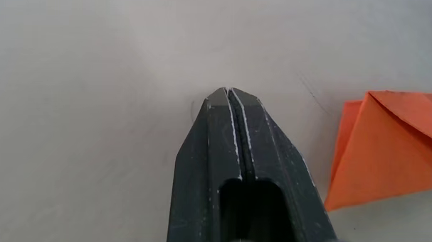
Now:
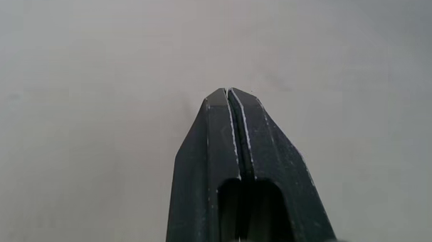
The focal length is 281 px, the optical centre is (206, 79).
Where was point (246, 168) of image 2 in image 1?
on the gripper
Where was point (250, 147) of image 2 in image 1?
on the gripper
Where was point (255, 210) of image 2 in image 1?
on the gripper
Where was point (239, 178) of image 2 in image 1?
on the gripper
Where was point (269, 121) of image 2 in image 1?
on the gripper
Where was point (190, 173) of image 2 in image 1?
on the gripper
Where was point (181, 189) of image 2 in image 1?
on the gripper
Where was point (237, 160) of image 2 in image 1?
on the gripper
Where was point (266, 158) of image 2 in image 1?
on the gripper
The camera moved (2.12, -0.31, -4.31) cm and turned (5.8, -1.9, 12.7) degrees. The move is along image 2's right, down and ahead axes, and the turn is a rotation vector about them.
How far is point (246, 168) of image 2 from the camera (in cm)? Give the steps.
In image 1: it moves with the camera, so can't triangulate
Estimated depth ≈ 6.1 cm
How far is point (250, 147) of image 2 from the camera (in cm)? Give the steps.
In image 1: it moves with the camera, so can't triangulate
Estimated depth ≈ 6.3 cm
